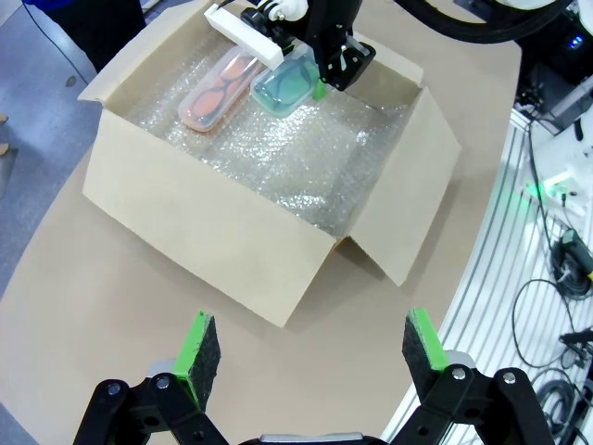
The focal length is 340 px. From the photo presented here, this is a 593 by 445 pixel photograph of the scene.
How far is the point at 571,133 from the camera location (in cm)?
53.9

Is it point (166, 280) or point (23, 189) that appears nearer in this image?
point (166, 280)

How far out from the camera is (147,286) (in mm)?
412

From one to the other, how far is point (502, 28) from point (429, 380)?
10.92 inches

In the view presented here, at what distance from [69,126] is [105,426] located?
1939mm

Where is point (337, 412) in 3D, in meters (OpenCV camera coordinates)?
(0.054, 0.239, 0.389)

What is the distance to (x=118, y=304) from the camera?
1.321 ft

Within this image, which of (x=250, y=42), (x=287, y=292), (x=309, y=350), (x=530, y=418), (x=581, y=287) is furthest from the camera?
(x=581, y=287)

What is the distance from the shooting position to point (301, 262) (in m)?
0.357

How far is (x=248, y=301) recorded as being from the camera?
38.6 centimetres

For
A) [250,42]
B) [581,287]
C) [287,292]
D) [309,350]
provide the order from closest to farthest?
[250,42] < [287,292] < [309,350] < [581,287]

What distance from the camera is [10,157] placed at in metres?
1.382

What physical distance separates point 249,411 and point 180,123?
1.357ft

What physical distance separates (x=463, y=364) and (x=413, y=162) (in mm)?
328

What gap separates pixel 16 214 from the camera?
133.0cm

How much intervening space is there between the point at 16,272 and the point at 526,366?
97.6 centimetres

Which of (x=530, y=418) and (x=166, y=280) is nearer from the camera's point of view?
(x=530, y=418)

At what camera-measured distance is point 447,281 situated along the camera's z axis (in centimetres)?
44.4

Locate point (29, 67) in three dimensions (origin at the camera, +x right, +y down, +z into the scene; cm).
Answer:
(-183.1, -109.9, 157.8)

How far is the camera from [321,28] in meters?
0.275

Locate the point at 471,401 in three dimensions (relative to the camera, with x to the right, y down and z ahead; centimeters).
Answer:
(6.0, 5.9, 9.3)

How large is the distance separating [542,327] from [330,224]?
22.71 inches

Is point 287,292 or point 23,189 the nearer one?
point 287,292
